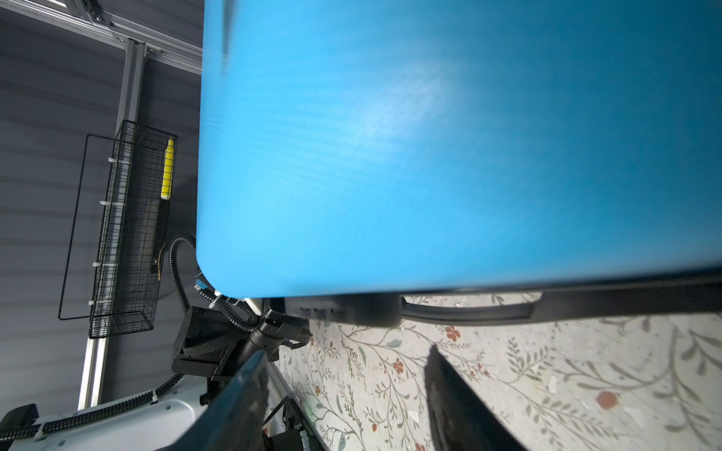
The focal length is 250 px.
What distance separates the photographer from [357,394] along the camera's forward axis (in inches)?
13.69

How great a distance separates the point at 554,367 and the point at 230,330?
31.2 centimetres

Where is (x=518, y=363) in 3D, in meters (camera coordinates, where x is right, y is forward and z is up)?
(0.124, 0.183, -0.098)

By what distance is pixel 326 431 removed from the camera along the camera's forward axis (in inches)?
16.16

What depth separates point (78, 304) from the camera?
53.3 centimetres

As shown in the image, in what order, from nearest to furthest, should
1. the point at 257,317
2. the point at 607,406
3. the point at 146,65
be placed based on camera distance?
the point at 607,406 < the point at 257,317 < the point at 146,65

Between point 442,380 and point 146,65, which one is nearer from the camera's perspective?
point 442,380

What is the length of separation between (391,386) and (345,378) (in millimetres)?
108

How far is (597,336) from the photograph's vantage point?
149 mm

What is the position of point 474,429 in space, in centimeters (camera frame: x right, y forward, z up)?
(3.1, 6.1, -4.8)

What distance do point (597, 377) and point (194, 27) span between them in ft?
2.72

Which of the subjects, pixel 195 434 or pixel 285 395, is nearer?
pixel 195 434

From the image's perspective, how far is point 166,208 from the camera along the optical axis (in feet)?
1.66

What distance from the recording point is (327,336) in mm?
436

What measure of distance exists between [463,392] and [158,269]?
584 millimetres

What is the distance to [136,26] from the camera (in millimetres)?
576

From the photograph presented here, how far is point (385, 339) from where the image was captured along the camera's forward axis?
0.31m
